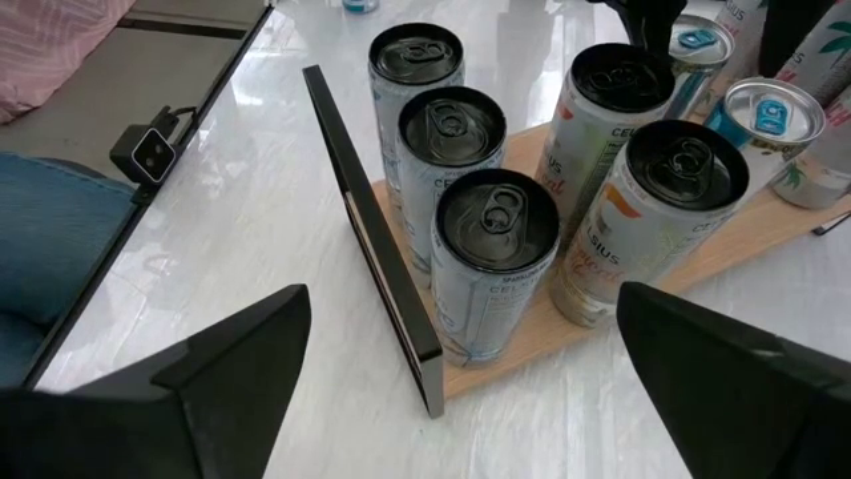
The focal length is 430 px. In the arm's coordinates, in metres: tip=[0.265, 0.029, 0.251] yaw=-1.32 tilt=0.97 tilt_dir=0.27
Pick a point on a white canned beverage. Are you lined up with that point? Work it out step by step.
White canned beverage: at (450, 145)
Where the gripper would land if lowered straight down: (451, 462)
Offset right in the image ≈ 0.000 m
Offset up in the image ≈ 0.113 m
Image right, in the arm's axes = (cos(yaw), sin(yaw)) = (cos(-1.32), sin(-1.32)) = (0.248, -0.969)
Image up, in the arm's axes = (-sin(yaw), cos(yaw)) = (0.969, 0.248)
Move = offset right * image right + offset up * image up = 0.000 * (0.248, -0.969) + 0.113 * (0.969, 0.248) = (0.109, 0.028) m
New position = tip + move = (0.265, 0.029) + (0.109, 0.028) = (0.374, 0.057) m
Distance to move = sqrt(0.109^2 + 0.028^2) = 0.113 m
Lined up (within 0.02 m)? 0.113 >= 0.02, so no
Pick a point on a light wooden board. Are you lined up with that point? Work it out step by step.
Light wooden board: at (769, 221)
Where the gripper would land if lowered straight down: (451, 462)
Offset right in the image ≈ 0.273 m
Offset up in the image ≈ 0.172 m
Image right, in the arm's axes = (cos(yaw), sin(yaw)) = (cos(-1.32), sin(-1.32)) = (0.248, -0.969)
Image up, in the arm's axes = (-sin(yaw), cos(yaw)) = (0.969, 0.248)
Move = offset right * image right + offset up * image up = 0.273 * (0.248, -0.969) + 0.172 * (0.969, 0.248) = (0.234, -0.222) m
New position = tip + move = (0.265, 0.029) + (0.234, -0.222) = (0.499, -0.193) m
Distance to move = sqrt(0.234^2 + (-0.222)^2) = 0.323 m
Lined up (within 0.02 m)? 0.323 >= 0.02, so no
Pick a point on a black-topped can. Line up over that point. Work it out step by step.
Black-topped can: at (415, 51)
Where the gripper would land if lowered straight down: (451, 462)
Offset right in the image ≈ -0.017 m
Offset up in the image ≈ 0.183 m
Image right, in the arm's axes = (cos(yaw), sin(yaw)) = (cos(-1.32), sin(-1.32)) = (0.248, -0.969)
Image up, in the arm's axes = (-sin(yaw), cos(yaw)) = (0.969, 0.248)
Move = offset right * image right + offset up * image up = -0.017 * (0.248, -0.969) + 0.183 * (0.969, 0.248) = (0.173, 0.062) m
New position = tip + move = (0.265, 0.029) + (0.173, 0.062) = (0.438, 0.091) m
Distance to move = sqrt(0.173^2 + 0.062^2) = 0.184 m
Lined up before moving (within 0.02 m)? 0.184 >= 0.02, so no
